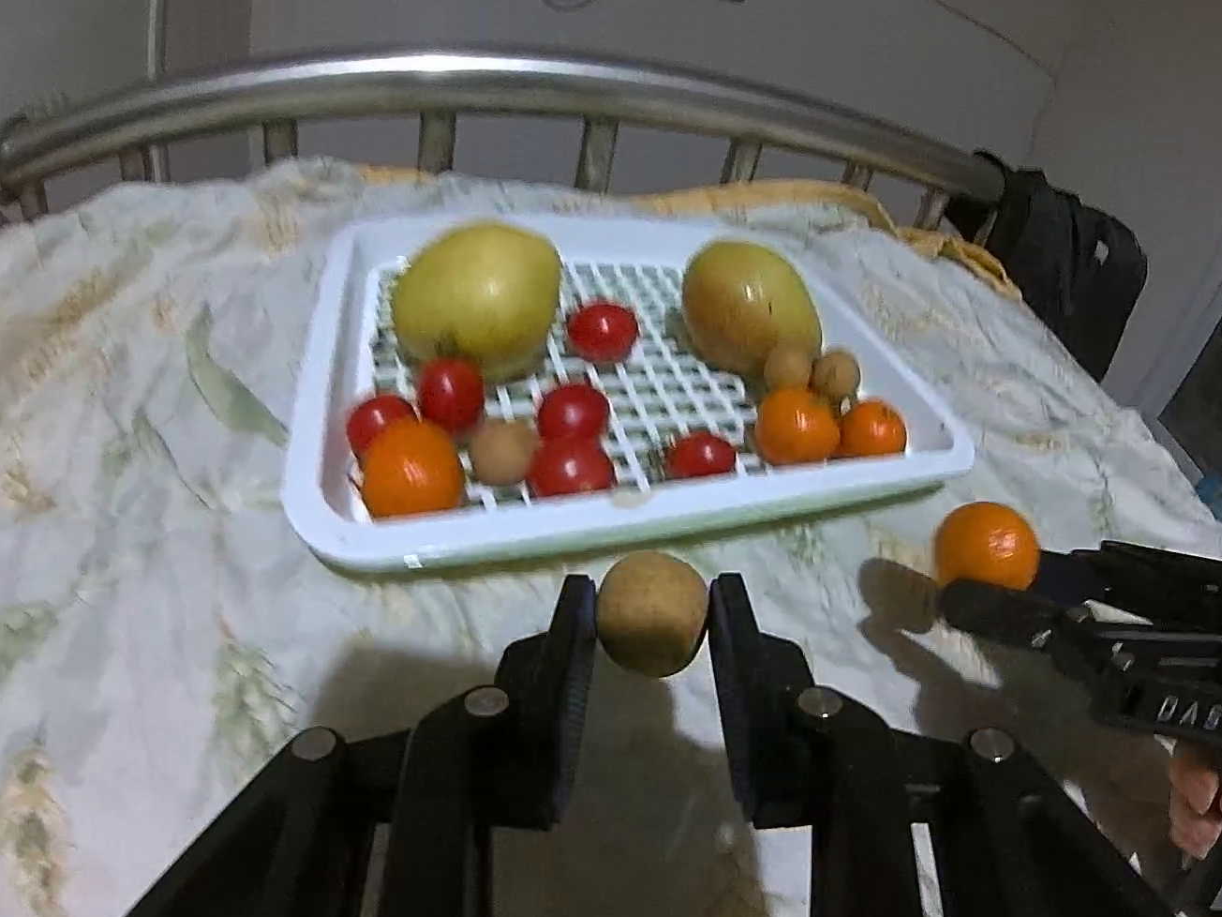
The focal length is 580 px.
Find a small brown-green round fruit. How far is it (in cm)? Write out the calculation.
Location: (650, 599)
Edge pixels: (598, 595), (703, 630)
Span in the image = √((703 − 598)² + (630 − 595)²) = 111 px
Actual span ≈ 2.1 cm
Distance from the camera = focal length × actual span ÷ span in the image = 580 × 2.1 ÷ 111 = 11.0 cm
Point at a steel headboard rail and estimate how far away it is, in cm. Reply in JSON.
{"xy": [271, 96], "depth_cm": 30.8}
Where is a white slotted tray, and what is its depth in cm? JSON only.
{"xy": [661, 392], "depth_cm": 28.4}
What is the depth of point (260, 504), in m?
0.185
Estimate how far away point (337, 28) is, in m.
0.963
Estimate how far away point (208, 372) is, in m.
0.225
